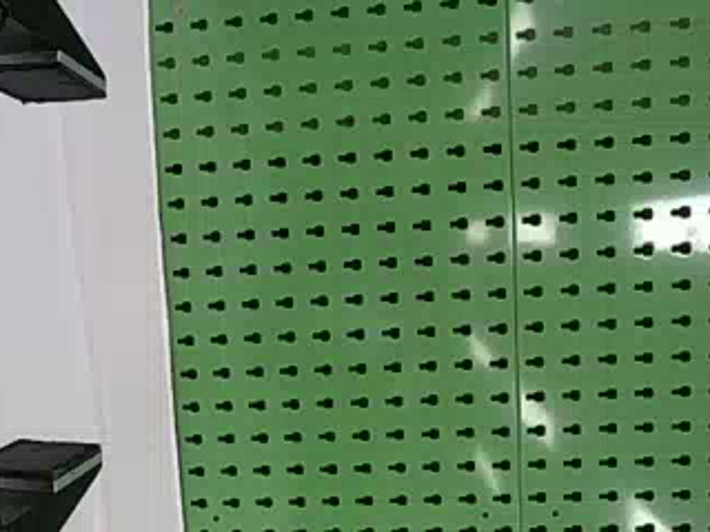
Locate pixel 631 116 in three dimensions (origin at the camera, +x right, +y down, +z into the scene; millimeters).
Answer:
(370, -201, 659)

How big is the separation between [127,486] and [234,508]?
0.16 metres

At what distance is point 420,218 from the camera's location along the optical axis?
26.44 inches

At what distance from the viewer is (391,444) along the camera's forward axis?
69.4 centimetres

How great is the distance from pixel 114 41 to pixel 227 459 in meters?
0.63

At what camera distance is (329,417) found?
2.272 ft

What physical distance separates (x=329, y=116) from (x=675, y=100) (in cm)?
46.7

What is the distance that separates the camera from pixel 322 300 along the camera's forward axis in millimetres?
691

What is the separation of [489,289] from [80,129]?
62.0 cm

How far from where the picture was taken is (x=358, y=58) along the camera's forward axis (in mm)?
661

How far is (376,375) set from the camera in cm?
68.8

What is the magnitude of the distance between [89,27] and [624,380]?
35.58 inches

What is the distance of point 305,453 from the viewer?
69.7 centimetres

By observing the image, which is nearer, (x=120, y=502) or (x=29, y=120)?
(x=29, y=120)

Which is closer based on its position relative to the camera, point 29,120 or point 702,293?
point 29,120

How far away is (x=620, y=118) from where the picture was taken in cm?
65.9

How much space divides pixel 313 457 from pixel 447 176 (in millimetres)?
447

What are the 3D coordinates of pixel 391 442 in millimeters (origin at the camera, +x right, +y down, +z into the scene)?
(52, 255, 693)

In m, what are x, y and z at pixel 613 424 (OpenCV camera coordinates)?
(0.365, 0.225, 0.691)

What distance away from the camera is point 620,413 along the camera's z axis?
0.69 meters
